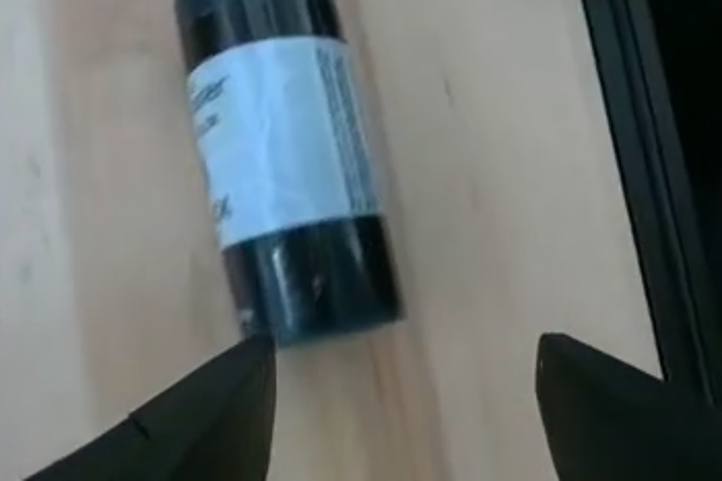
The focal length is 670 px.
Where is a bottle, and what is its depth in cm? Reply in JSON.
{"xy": [273, 93], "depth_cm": 12.9}
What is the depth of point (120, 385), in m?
0.146
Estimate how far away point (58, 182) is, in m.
0.149
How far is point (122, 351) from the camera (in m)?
0.147
